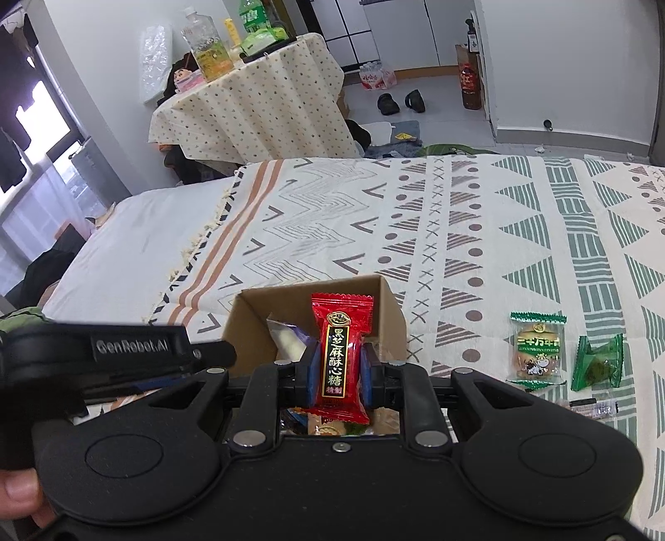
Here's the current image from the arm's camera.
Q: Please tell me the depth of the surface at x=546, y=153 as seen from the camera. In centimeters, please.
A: 115.4 cm
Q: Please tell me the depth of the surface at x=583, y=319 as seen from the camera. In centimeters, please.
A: 26.6 cm
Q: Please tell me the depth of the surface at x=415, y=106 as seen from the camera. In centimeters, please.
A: 169.4 cm
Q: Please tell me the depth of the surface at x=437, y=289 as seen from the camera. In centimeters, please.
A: 35.6 cm
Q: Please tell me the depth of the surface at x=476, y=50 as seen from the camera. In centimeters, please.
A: 122.0 cm
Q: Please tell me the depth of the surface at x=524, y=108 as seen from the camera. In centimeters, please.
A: 113.4 cm
